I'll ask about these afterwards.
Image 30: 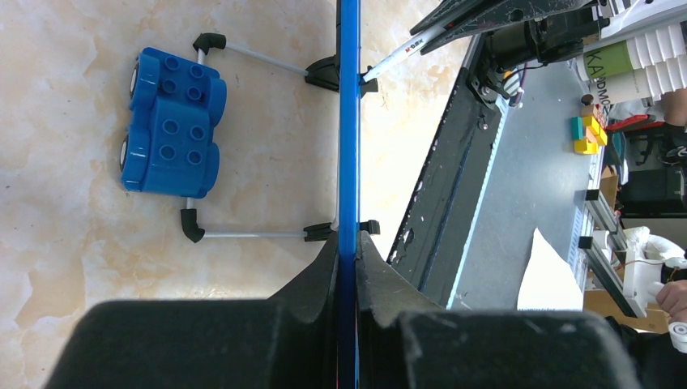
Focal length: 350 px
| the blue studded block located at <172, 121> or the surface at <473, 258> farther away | the surface at <473, 258> |
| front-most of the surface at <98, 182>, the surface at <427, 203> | the surface at <98, 182> |
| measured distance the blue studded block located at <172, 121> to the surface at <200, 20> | 10 cm |
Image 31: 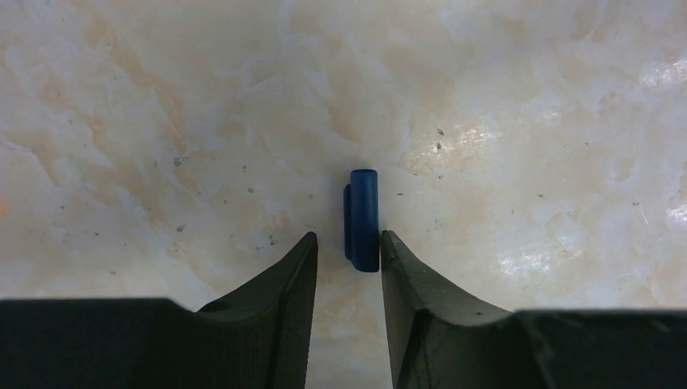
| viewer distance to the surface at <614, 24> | 13 cm |
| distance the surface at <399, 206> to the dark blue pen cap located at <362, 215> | 2 cm |
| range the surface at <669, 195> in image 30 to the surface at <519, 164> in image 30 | 120 cm |
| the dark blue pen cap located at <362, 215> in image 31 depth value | 14 cm |
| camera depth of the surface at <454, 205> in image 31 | 15 cm |
